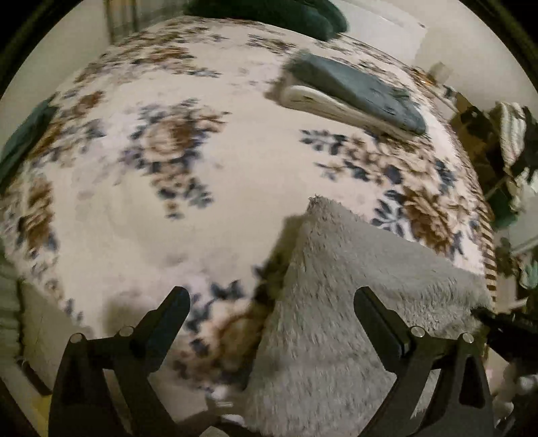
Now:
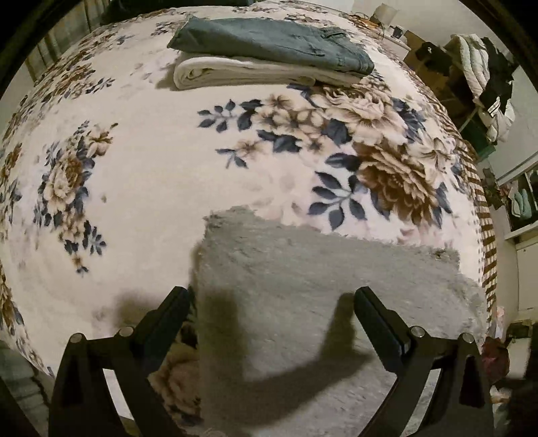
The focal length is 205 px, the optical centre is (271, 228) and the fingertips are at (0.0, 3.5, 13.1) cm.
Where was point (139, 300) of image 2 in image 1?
[231, 253]
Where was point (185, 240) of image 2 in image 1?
[284, 216]
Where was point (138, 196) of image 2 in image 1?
[251, 174]
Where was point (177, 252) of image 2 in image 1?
[275, 223]
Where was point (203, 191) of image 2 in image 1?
[302, 187]
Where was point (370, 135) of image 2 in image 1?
[414, 183]
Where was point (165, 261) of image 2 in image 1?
[265, 226]
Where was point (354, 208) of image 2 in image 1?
[398, 230]
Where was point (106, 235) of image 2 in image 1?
[215, 194]
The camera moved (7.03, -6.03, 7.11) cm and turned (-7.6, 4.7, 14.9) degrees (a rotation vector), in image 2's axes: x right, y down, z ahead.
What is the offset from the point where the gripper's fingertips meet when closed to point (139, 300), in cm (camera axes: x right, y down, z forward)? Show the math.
Match in image 1: (231, 253)
Lens distortion: too large to triangulate
Depth by eye ≈ 16.7 cm
Right of the camera ≈ -13.4 cm
Down from the camera ≈ 7.3 cm
From the fingertips = (right, down, depth) − fingertips = (-13.4, 7.3, 16.7) − (0.0, 3.5, 13.1) = (-13.4, 3.8, 3.6) cm
Between the fingers? no
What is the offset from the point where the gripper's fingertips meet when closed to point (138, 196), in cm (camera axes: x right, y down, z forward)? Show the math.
Match in image 1: (251, 174)
Lens distortion: too large to triangulate
Depth by eye ≈ 18.4 cm
Right of the camera ≈ -14.3 cm
Down from the camera ≈ -3.4 cm
From the fingertips = (right, down, depth) − fingertips = (-14.3, -3.4, 18.4) − (0.0, 3.5, 13.1) = (-14.3, -6.9, 5.3) cm
Between the fingers? no
